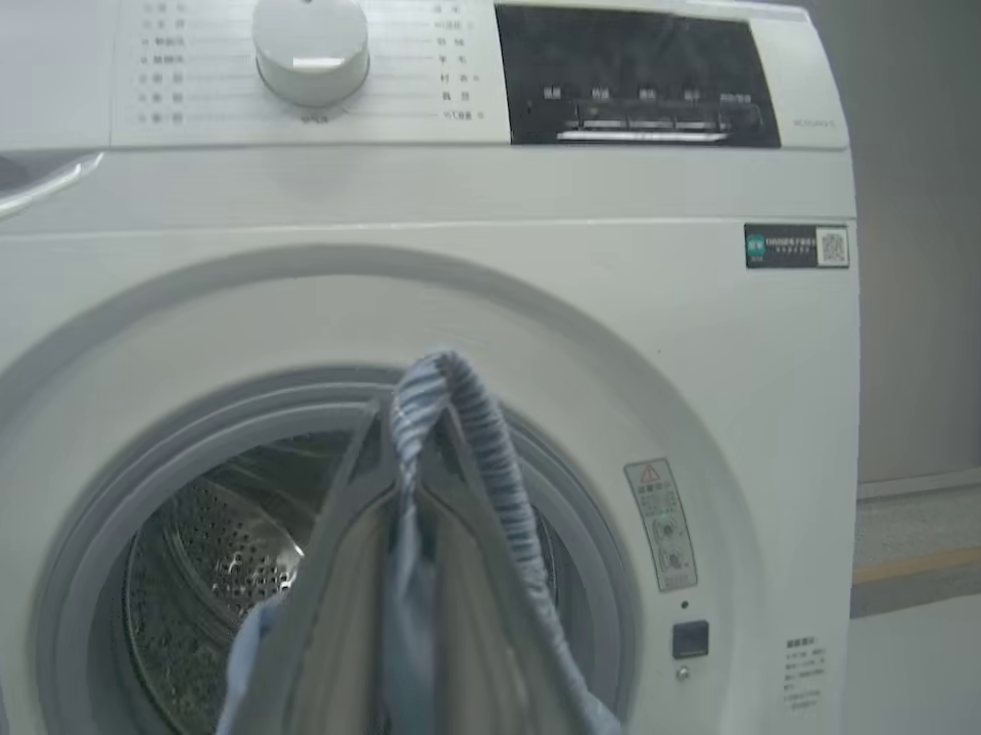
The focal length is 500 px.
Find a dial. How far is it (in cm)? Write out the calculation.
Position in the image: (308, 32)
Edges: (258, 53), (368, 53)
Apparent span = 368 − 258 = 110 px
Real span ≈ 4.9 cm
Distance from the camera = focal length × real span / apparent span = 500 × 4.9 / 110 = 22.3 cm
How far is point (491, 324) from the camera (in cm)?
26.0
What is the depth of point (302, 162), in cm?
23.6
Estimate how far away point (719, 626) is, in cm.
29.1
